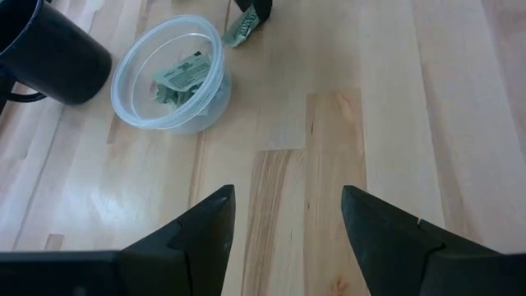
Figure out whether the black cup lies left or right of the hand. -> Left.
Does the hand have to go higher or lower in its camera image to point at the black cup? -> Up.
